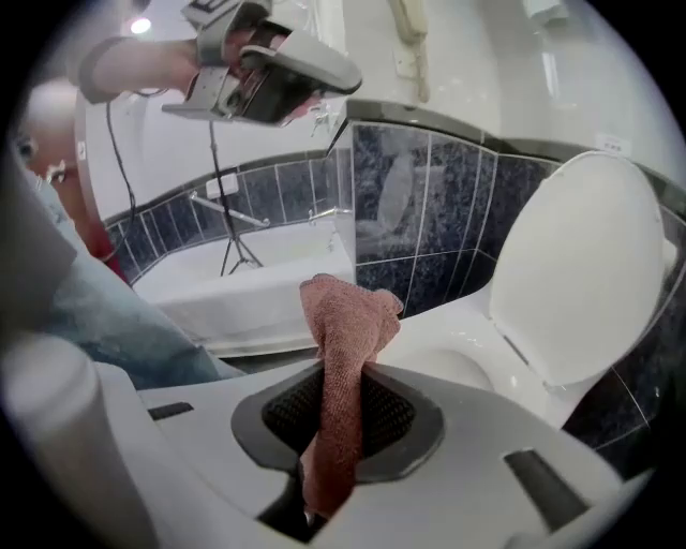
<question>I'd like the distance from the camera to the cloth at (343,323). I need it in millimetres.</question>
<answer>Around 99 mm.</answer>
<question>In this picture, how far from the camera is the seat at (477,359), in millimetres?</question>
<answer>270 mm.</answer>
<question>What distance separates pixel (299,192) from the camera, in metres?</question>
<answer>The depth is 1.012 m.</answer>
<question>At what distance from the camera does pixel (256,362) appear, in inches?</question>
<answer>About 27.7 in from the camera.</answer>
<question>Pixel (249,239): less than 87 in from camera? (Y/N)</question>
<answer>Y.</answer>
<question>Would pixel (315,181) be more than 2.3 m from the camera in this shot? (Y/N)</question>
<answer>N.</answer>
